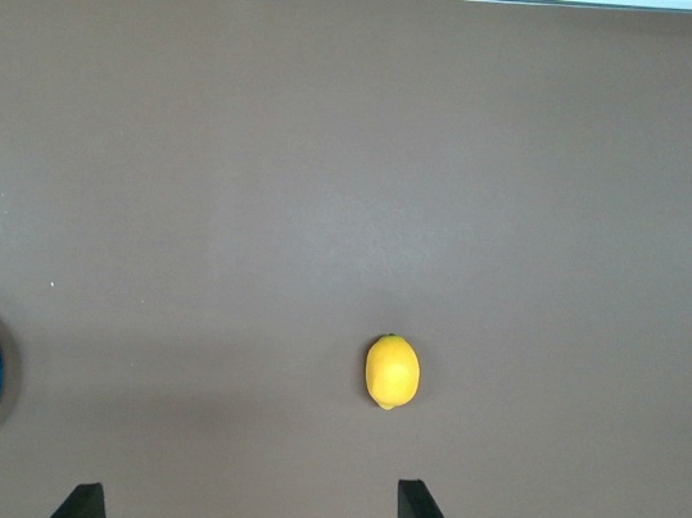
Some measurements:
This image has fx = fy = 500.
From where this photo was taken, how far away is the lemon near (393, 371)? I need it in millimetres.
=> Roughly 592 millimetres from the viewpoint.
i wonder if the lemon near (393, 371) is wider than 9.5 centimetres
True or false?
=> false
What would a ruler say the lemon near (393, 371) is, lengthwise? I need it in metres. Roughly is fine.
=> I'd say 0.09 metres.
